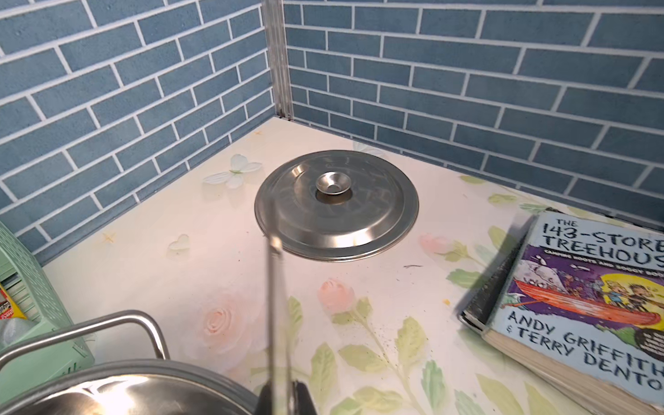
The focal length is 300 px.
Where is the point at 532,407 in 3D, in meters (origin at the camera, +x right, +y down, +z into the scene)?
(0.179, 0.171, 0.305)

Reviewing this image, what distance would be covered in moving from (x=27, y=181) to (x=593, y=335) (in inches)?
27.25

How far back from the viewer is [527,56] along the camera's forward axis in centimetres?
47.7

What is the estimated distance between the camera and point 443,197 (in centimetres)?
50.6

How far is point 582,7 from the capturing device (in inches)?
16.79

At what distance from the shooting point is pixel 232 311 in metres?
0.363

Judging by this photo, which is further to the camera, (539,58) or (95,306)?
(539,58)

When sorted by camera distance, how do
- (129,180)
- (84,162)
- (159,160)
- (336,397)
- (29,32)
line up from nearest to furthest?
(336,397)
(29,32)
(84,162)
(129,180)
(159,160)

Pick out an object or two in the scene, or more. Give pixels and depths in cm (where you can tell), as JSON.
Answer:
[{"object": "lid", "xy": [337, 204], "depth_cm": 47.2}, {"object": "spoon", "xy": [274, 301]}, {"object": "pot", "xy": [122, 366], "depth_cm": 15.4}]

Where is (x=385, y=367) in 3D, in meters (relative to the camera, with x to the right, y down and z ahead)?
(0.052, 0.155, 0.323)

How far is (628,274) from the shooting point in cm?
35.3

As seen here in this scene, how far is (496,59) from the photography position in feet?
1.633

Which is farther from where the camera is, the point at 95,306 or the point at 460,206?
the point at 460,206

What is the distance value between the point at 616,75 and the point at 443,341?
0.383 metres

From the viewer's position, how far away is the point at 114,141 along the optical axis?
1.532 ft

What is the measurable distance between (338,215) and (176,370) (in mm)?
325

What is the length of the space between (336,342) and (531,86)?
43.8 centimetres

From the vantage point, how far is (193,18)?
517 mm
